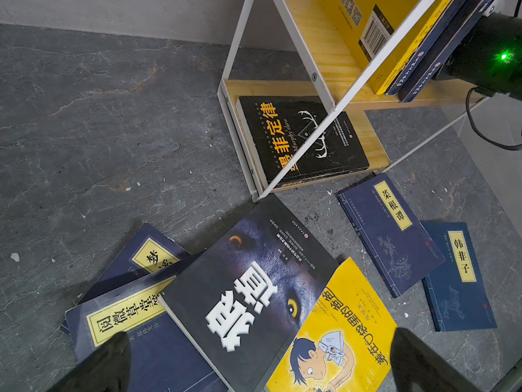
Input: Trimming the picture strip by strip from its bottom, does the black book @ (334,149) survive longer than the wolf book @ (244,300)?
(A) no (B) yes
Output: (B) yes
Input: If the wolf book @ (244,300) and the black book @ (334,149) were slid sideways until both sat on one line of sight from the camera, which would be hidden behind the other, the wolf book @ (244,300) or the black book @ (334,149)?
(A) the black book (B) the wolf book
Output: (A) the black book
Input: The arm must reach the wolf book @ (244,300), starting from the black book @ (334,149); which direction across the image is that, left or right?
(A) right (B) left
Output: (B) left
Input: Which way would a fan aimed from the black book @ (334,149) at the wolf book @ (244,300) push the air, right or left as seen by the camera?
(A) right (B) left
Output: (B) left
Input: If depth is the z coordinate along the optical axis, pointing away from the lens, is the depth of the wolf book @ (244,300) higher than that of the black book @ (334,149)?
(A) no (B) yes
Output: (A) no
